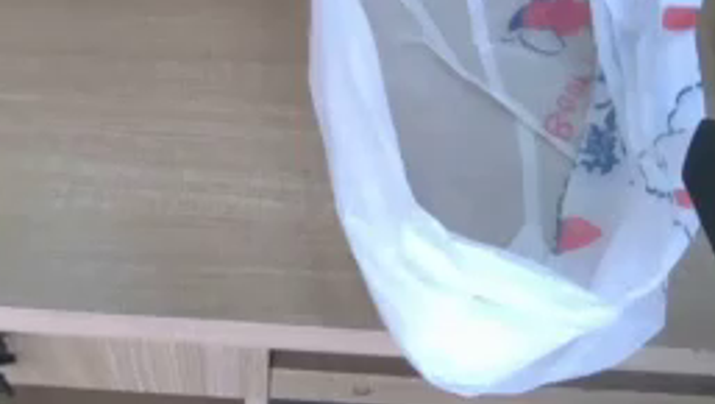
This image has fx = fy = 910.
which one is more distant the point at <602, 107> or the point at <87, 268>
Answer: the point at <602, 107>
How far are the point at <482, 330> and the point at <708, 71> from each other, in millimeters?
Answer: 255mm
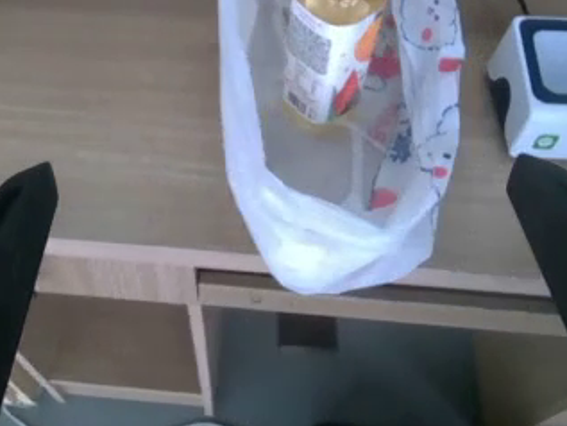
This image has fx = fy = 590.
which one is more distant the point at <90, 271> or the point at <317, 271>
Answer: the point at <90, 271>
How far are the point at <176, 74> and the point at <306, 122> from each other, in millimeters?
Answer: 128mm
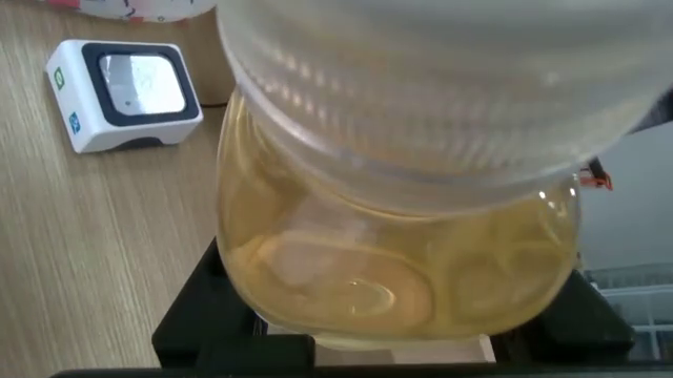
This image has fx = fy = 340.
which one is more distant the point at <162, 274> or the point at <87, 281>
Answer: the point at <162, 274>
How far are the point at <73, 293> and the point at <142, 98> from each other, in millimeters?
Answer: 186mm
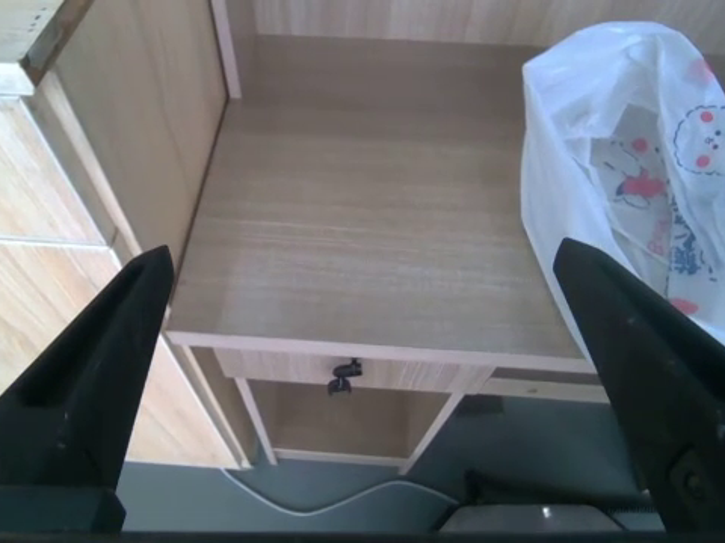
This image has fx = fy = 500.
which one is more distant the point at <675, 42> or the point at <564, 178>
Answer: the point at <675, 42>
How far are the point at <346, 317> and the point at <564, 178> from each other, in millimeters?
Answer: 209mm
